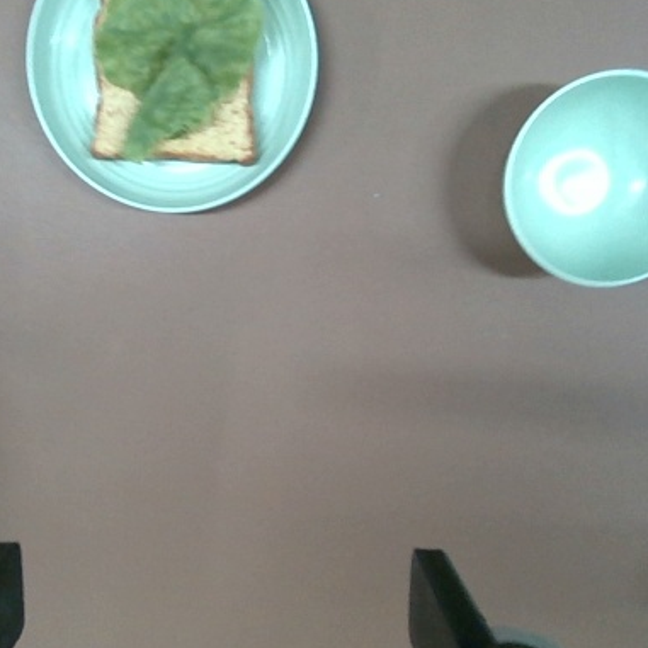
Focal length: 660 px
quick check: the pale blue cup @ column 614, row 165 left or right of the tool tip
Right

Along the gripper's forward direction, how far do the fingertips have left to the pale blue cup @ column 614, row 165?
0.306 m

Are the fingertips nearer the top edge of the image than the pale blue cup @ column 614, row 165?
No

